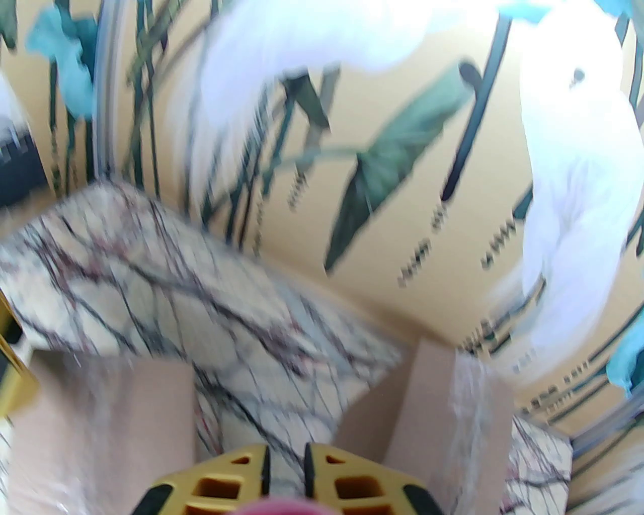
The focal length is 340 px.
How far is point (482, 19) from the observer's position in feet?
0.76

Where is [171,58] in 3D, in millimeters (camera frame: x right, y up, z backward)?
(-187, 320, -435)

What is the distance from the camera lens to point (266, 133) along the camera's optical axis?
439mm

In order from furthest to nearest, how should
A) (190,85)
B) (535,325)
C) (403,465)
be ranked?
(190,85) → (535,325) → (403,465)

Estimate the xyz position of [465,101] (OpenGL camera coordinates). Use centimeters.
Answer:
(19.1, 17.3, -29.7)

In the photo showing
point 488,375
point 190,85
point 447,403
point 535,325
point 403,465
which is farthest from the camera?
point 190,85

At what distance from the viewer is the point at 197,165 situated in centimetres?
52.8

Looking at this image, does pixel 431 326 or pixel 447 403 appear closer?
pixel 447 403

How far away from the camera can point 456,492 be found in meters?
0.17

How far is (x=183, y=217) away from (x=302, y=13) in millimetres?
396

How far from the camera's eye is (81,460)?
5.52 inches

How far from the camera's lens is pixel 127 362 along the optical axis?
0.649 feet

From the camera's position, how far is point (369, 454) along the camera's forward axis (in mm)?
225

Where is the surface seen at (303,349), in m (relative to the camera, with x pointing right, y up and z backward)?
(0.018, -0.120, -0.446)

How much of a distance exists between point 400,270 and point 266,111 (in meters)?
0.28

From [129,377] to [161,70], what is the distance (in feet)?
1.58

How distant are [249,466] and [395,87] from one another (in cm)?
37.7

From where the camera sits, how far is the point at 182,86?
457 millimetres

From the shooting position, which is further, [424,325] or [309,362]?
[424,325]

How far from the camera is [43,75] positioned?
380 mm

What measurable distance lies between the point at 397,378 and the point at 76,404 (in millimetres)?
258

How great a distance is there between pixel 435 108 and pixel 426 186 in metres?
0.10

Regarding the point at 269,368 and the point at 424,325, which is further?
the point at 424,325
